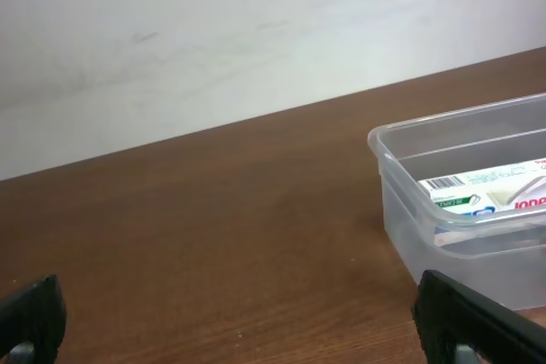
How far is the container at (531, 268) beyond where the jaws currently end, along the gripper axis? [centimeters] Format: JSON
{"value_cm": 10.1}

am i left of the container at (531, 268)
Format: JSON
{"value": true}

